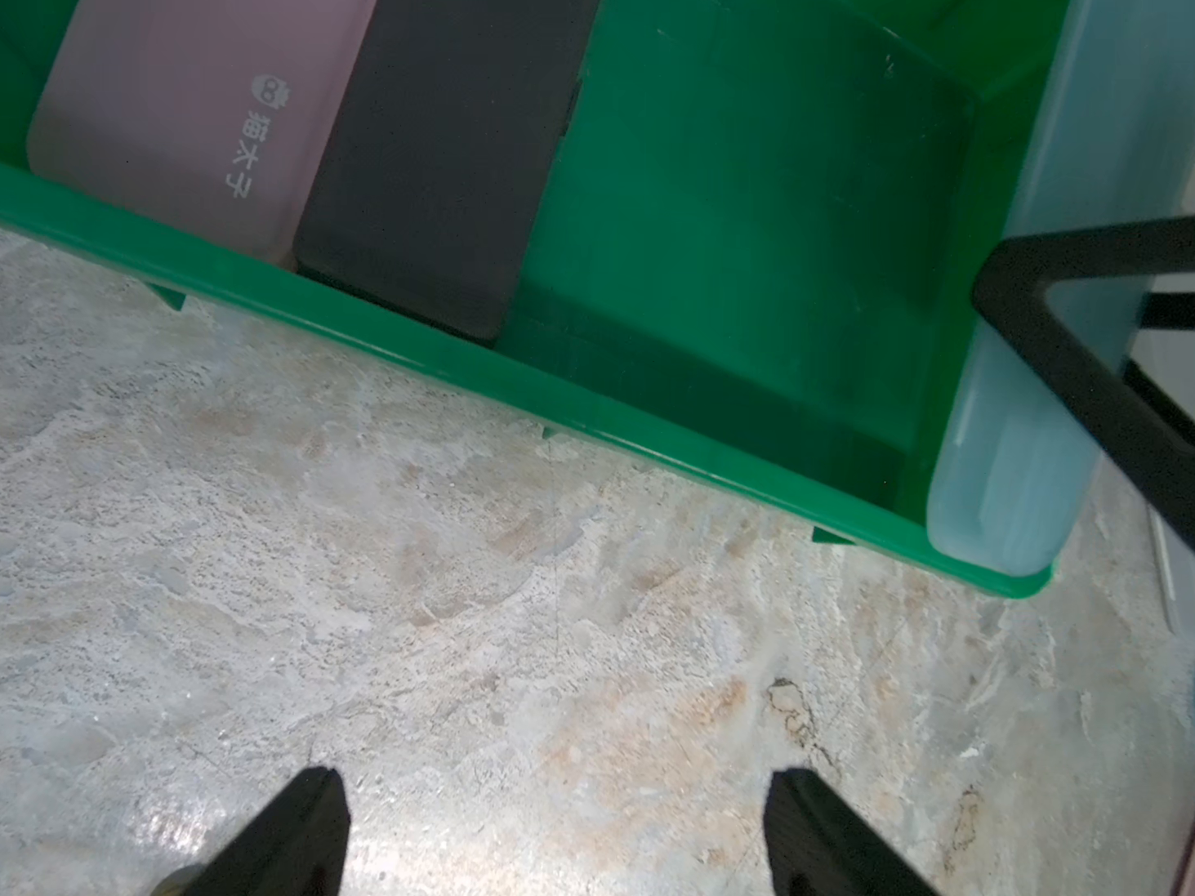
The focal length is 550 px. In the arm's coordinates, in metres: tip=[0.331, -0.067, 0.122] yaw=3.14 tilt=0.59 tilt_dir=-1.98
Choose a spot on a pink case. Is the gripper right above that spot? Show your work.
Pink case: pixel (198, 79)
Where the gripper would land: (480, 646)
Gap right in the picture ≈ -0.089 m
Gap up in the picture ≈ 0.168 m
Picture right, in the arm's axes = (cos(yaw), sin(yaw)) = (cos(3.14), sin(3.14)) = (-1.000, 0.002)
Picture up, in the arm's axes = (-sin(yaw), cos(yaw)) = (-0.002, -1.000)
Move = gap right × picture right + gap up × picture up = -0.089 × (-1.000, 0.002) + 0.168 × (-0.002, -1.000) = (0.089, -0.168) m
Target = tip + move = (0.331, -0.067) + (0.089, -0.168) = (0.420, -0.235) m
Distance to move = √(0.089² + (-0.168)²) = 0.190 m
Lined up (within 0.02 m)? 0.190 ≥ 0.02, so no
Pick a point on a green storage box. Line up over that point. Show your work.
Green storage box: pixel (797, 140)
Where the gripper would land: (480, 646)
Gap right in the picture ≈ 0.137 m
Gap up in the picture ≈ 0.200 m
Picture right, in the arm's axes = (cos(yaw), sin(yaw)) = (cos(3.14), sin(3.14)) = (-1.000, 0.002)
Picture up, in the arm's axes = (-sin(yaw), cos(yaw)) = (-0.002, -1.000)
Move = gap right × picture right + gap up × picture up = 0.137 × (-1.000, 0.002) + 0.200 × (-0.002, -1.000) = (-0.137, -0.200) m
Target = tip + move = (0.331, -0.067) + (-0.137, -0.200) = (0.194, -0.267) m
Distance to move = √((-0.137)² + (-0.200)²) = 0.242 m
Lined up before moving (within 0.02 m)? 0.242 ≥ 0.02, so no
